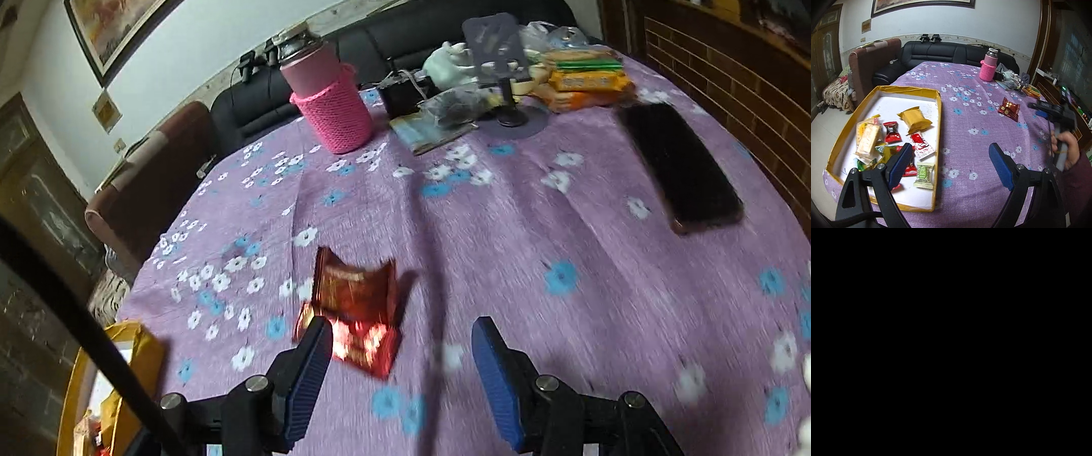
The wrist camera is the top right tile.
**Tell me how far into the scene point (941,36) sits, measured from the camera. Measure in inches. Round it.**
Depth: 53 inches.

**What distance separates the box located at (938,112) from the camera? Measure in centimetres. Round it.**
That's 26 centimetres.

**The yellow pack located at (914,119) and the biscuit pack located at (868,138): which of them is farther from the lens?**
The yellow pack lies farther out.

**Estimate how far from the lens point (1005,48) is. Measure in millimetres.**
1334 millimetres from the camera.

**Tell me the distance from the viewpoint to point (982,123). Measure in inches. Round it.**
12 inches, roughly.

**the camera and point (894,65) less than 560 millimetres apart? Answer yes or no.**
no

